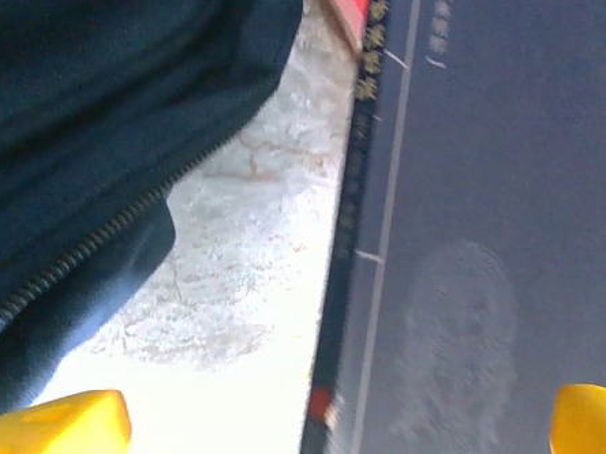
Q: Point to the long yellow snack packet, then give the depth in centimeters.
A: I'd need a view that shows the long yellow snack packet, and this one doesn't.
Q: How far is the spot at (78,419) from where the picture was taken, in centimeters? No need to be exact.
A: approximately 8cm
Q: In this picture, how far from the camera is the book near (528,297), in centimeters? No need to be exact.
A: approximately 14cm
